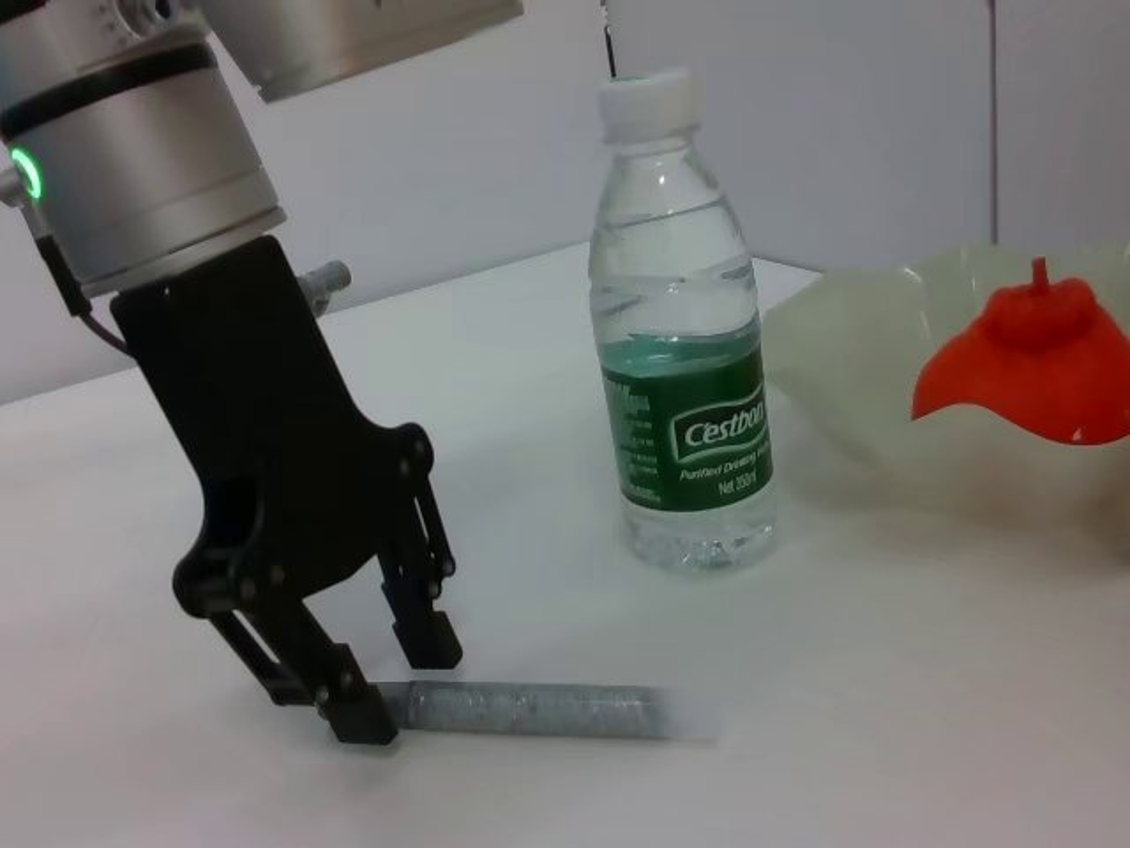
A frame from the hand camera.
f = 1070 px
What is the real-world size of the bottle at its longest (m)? 0.180 m
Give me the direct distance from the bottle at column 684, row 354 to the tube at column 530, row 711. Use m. 0.131 m
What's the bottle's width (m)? 0.059 m
